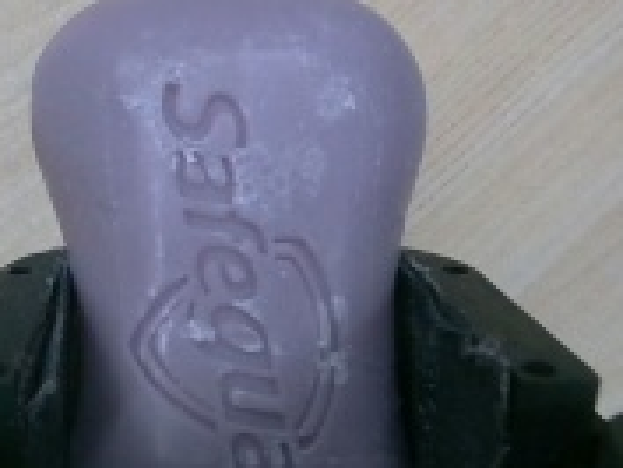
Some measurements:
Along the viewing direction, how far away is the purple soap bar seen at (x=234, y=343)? 79 mm.
